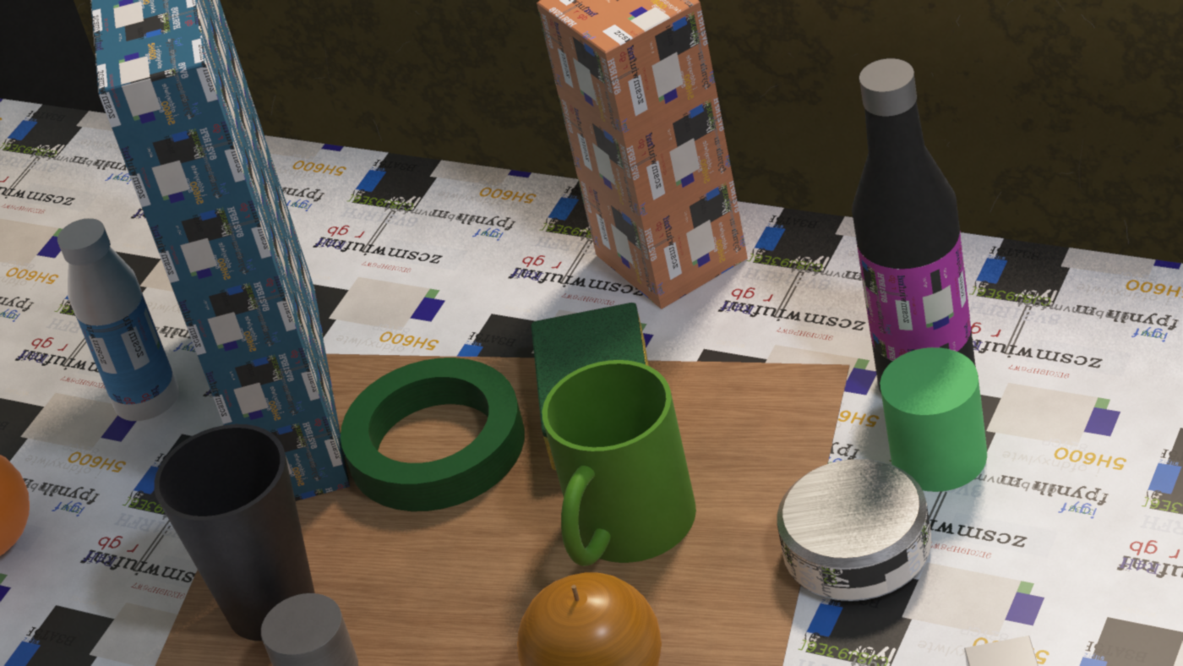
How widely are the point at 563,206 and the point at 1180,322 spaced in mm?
432

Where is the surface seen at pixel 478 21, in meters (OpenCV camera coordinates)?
(-0.084, -0.233, 1.984)

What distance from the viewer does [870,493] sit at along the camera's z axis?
1501 mm

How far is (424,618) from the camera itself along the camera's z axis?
1540mm

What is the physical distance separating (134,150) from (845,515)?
1.454 feet

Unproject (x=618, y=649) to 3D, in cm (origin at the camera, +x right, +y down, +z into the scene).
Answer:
(1.4, 16.9, 141.6)

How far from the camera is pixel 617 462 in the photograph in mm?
1490

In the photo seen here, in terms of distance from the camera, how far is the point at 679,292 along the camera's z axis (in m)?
1.71

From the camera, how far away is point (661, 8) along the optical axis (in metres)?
1.60

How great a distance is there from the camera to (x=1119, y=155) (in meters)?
1.82

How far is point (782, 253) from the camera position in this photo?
172.8 centimetres

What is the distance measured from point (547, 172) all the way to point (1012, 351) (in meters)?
0.55

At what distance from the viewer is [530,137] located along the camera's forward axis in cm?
204.6

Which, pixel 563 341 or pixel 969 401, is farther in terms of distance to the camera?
pixel 563 341

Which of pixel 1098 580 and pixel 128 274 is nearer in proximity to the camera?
pixel 1098 580

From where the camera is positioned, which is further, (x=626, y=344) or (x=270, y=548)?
(x=626, y=344)
